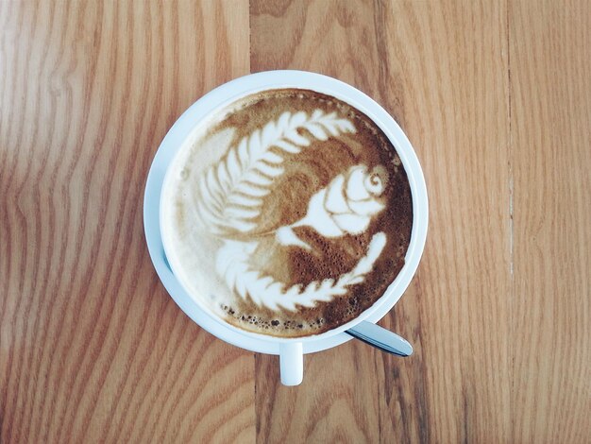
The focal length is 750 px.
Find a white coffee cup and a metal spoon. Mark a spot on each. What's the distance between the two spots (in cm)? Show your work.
White coffee cup: pixel (217, 323), depth ≈ 33.2 cm
Metal spoon: pixel (380, 338), depth ≈ 33.1 cm
Offset across the image ≈ 7.3 cm
Depth offset = 33.2 − 33.1 = 0.1 cm
Distance = √(offset across the image² + depth offset²) = √(7.3² + 0.1²) = 7.3 cm
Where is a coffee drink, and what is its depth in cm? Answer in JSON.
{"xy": [286, 213], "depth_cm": 31.8}
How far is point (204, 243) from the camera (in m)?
0.318
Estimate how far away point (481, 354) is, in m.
0.360
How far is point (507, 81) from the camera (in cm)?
35.5
